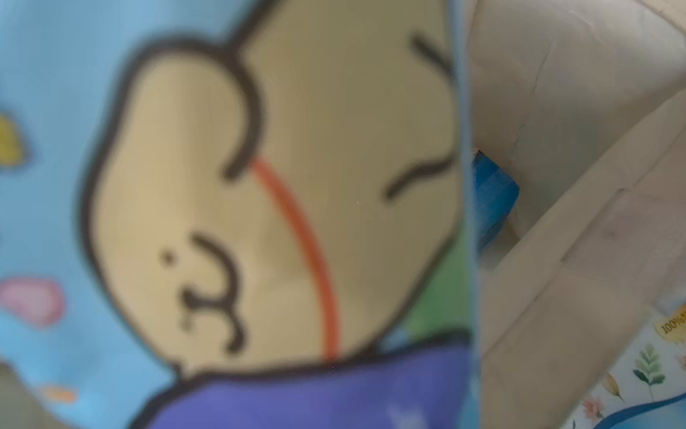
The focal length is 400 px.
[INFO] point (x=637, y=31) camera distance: 23.3 centimeters
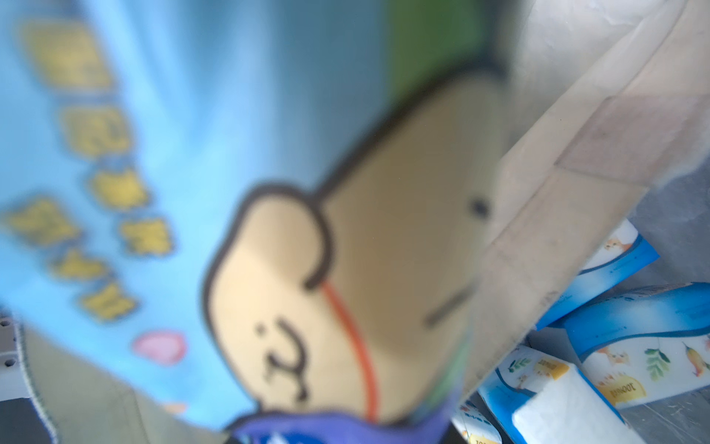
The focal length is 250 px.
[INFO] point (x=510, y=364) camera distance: 21.8 centimeters
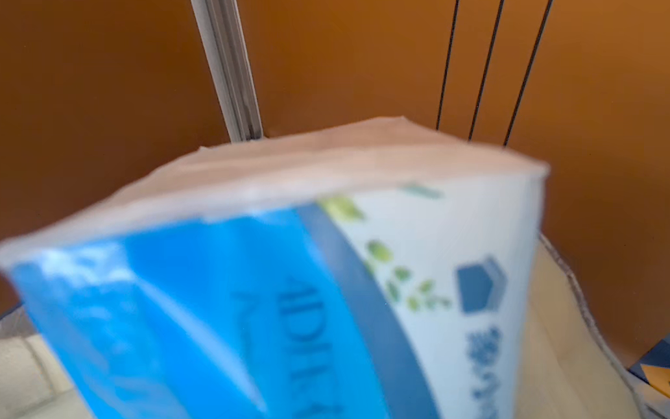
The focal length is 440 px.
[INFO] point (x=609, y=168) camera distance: 37.7 centimeters
